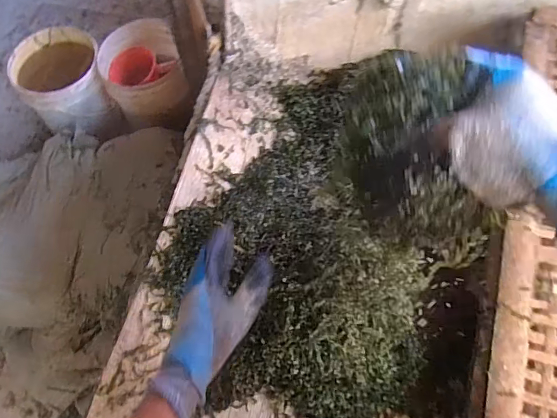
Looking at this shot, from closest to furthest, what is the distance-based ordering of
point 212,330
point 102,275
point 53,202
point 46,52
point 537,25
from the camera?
point 212,330 → point 537,25 → point 102,275 → point 53,202 → point 46,52

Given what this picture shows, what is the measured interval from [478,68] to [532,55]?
1.460 feet

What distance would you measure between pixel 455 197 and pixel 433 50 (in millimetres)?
626

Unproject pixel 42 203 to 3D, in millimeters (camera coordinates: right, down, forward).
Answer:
(-677, -16, 1149)

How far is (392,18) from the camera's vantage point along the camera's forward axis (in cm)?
79.8

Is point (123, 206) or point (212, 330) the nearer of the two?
point (212, 330)

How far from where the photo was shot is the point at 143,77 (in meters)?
1.45

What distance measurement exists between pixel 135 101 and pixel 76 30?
13.29 inches

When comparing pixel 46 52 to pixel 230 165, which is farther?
pixel 46 52

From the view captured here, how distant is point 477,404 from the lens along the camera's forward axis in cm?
54.7

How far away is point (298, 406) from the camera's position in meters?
0.61

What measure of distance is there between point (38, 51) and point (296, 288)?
135.7 cm

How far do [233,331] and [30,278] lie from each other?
90.4 cm

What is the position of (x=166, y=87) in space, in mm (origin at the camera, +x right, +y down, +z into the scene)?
(-391, -420, 1440)

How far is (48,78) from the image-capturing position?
56.67 inches

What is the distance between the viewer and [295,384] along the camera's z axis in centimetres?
60.9

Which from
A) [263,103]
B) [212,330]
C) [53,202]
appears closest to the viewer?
[212,330]

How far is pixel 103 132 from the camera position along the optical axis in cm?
160.9

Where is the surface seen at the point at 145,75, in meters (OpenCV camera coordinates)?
(-0.467, -0.464, 1.440)

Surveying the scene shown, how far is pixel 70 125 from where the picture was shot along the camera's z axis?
1.32 m

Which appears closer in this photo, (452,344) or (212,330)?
(212,330)

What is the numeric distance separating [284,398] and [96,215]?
69.7cm

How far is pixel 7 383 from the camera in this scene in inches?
46.89
